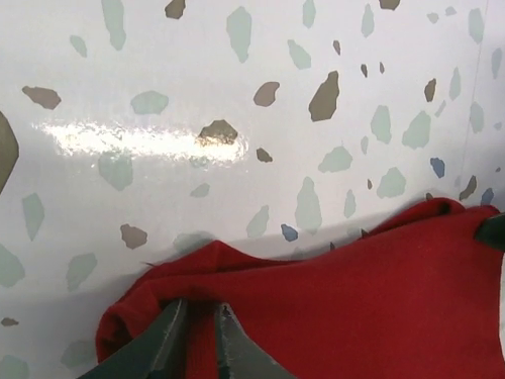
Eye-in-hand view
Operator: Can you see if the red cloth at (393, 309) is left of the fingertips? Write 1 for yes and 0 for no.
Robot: 0
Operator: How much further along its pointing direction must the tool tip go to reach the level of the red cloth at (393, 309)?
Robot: 3.1 cm
